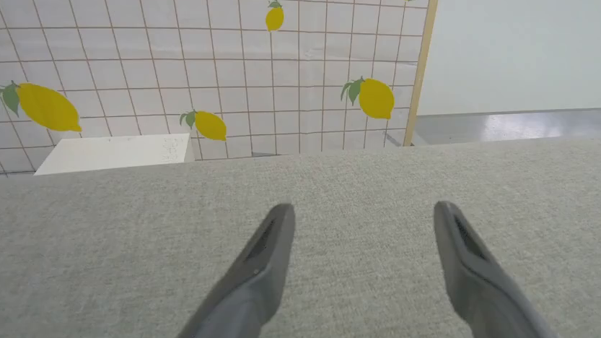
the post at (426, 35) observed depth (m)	0.667
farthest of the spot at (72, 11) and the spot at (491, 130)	spot at (491, 130)
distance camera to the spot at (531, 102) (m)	1.002
